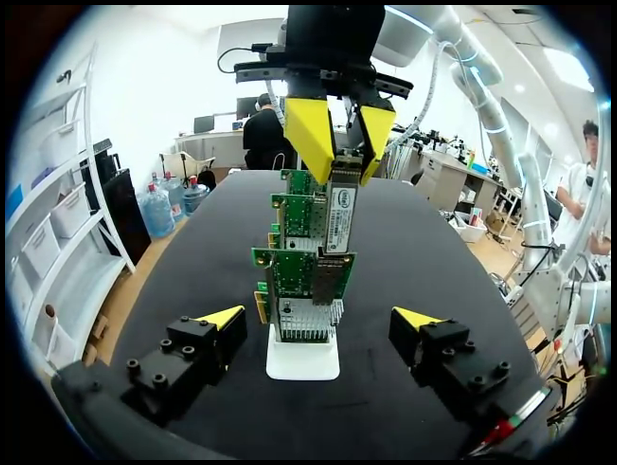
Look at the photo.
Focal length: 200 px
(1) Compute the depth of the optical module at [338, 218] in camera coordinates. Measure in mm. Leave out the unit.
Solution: 105
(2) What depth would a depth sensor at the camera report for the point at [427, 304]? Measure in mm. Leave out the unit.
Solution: 268
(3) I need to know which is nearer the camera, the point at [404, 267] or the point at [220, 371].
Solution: point at [220, 371]
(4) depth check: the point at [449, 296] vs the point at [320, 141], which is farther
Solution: point at [449, 296]
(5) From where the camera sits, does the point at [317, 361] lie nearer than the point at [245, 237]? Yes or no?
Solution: yes
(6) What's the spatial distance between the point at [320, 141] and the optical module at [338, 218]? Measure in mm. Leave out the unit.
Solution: 42
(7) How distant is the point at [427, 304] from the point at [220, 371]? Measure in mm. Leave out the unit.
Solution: 300
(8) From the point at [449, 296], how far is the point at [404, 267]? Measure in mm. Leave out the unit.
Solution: 103
